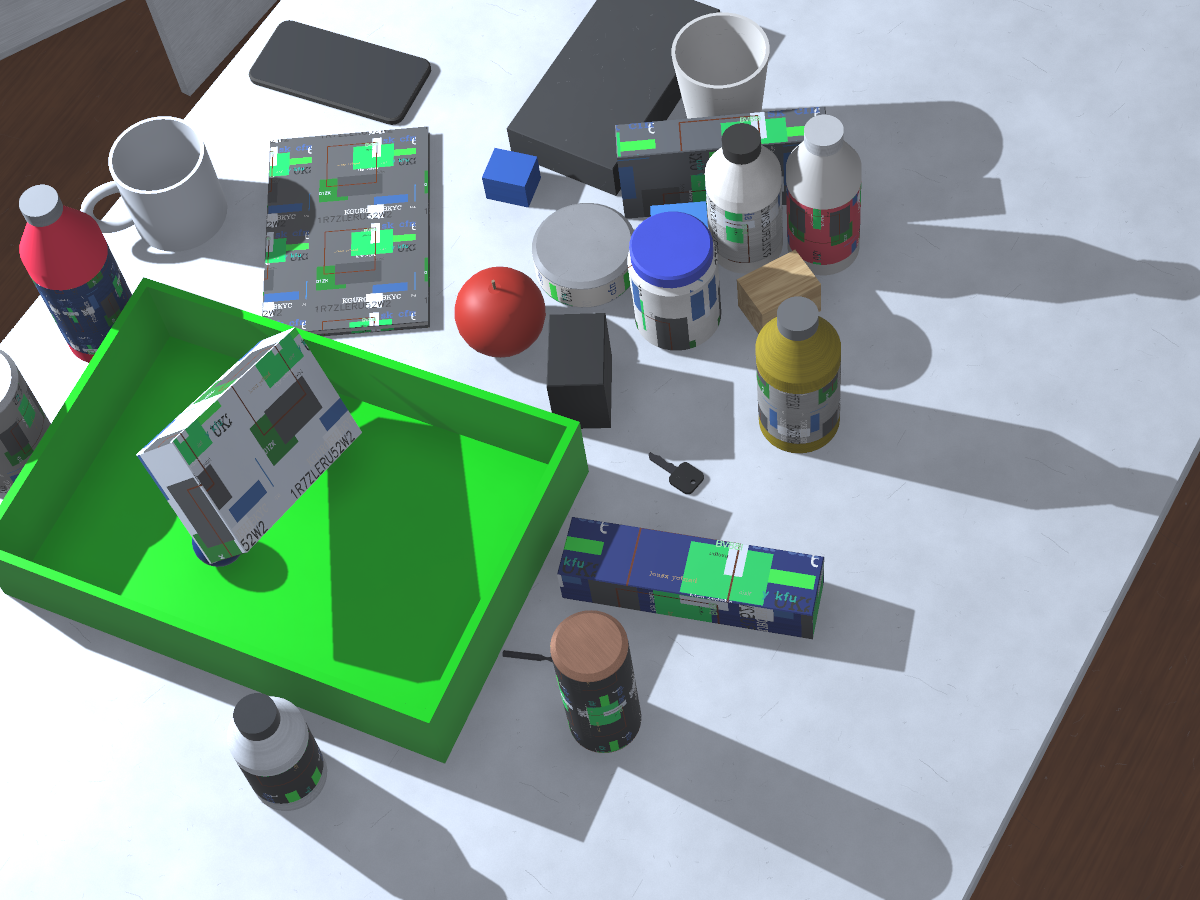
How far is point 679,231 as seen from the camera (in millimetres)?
1666

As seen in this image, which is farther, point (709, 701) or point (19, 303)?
point (19, 303)

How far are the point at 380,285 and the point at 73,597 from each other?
364mm

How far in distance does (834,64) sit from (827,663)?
56.2cm

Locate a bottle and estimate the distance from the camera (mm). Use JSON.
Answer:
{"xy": [276, 752], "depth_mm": 1493}

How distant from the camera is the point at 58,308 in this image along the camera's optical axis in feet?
5.605

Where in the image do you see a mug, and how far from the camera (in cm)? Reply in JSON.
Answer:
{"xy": [158, 167], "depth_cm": 184.4}

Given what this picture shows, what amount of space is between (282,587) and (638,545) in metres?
0.277

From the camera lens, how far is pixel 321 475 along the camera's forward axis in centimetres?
170.1

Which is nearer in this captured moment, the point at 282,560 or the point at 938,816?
the point at 938,816

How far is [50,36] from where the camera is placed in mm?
2902

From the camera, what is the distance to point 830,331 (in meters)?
1.596

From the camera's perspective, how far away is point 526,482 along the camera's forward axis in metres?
1.682

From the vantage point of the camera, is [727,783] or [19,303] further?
[19,303]

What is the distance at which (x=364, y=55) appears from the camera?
6.253 feet

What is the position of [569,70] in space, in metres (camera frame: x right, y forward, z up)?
(-0.026, 1.840, 0.321)

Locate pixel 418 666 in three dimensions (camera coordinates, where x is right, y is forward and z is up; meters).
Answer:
(-0.135, 1.611, -0.161)

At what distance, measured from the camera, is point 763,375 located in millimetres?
1606
